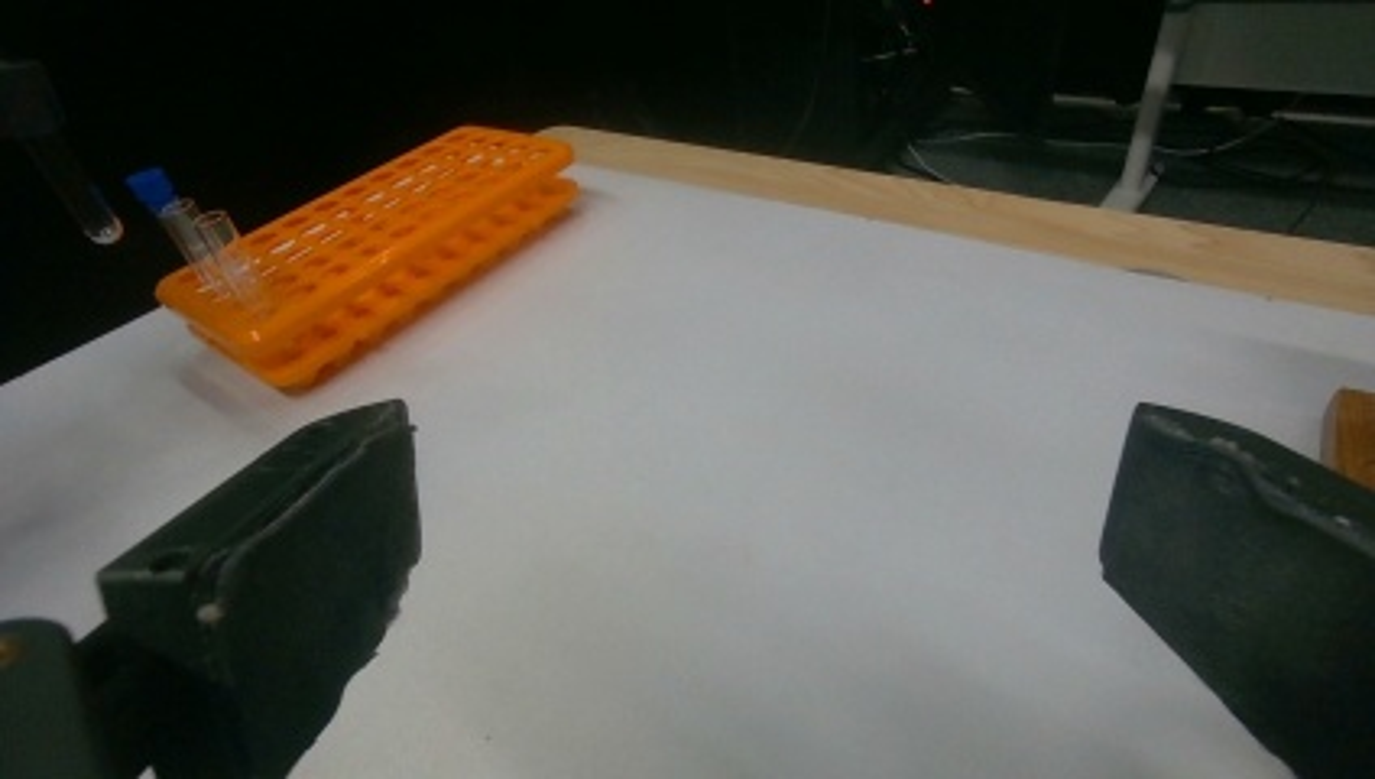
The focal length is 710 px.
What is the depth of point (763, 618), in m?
0.241
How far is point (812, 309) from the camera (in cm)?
37.0
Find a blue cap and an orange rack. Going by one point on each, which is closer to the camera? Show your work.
Blue cap: at (150, 186), depth ≈ 34.0 cm
Orange rack: at (374, 251), depth ≈ 40.3 cm
Comparison: 34.0 < 40.3
Closer: blue cap
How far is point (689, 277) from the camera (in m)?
0.413
